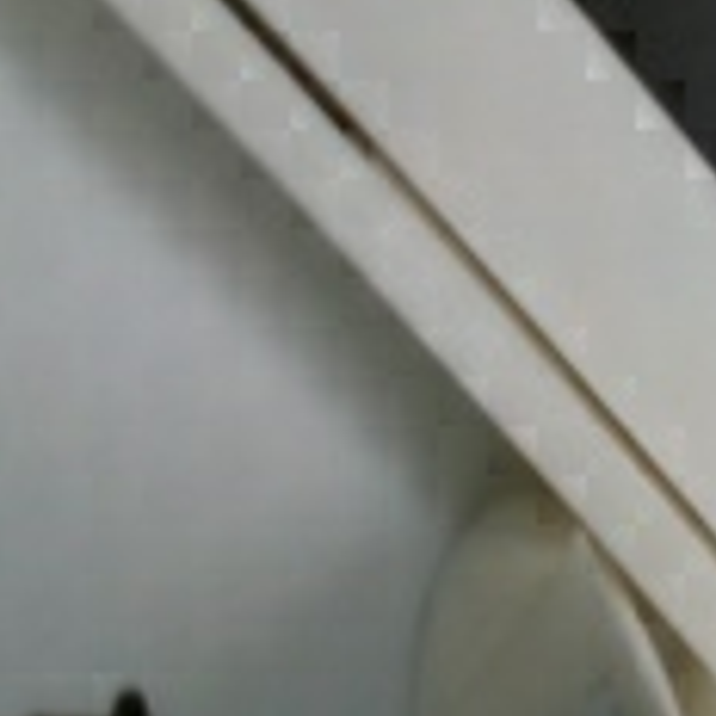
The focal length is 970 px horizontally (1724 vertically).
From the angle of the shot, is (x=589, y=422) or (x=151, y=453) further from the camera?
(x=151, y=453)

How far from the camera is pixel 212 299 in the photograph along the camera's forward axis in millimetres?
135

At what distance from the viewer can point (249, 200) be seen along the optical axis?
0.134 meters

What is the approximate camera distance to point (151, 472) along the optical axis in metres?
0.139

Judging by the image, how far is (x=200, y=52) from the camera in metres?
0.107

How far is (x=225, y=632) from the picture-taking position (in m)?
0.141

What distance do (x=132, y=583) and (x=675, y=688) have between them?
73mm

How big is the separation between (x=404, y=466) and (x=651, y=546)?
0.125 ft

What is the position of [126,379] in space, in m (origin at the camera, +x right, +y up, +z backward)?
(-0.031, -0.001, -0.137)

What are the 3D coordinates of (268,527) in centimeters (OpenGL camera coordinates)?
(-1.2, -1.3, -13.9)

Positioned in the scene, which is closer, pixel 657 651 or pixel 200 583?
pixel 657 651

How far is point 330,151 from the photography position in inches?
4.23

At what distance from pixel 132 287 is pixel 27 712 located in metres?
0.036

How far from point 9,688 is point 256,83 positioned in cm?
6.5

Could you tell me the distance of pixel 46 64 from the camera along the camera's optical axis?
13.2 centimetres

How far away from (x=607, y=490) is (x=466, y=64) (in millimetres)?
33

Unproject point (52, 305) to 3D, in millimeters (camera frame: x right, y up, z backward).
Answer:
(-40, 4, -136)

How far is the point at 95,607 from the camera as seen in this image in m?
0.141

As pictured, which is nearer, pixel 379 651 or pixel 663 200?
pixel 663 200

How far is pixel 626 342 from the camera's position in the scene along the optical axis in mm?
110

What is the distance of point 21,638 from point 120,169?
3.9cm
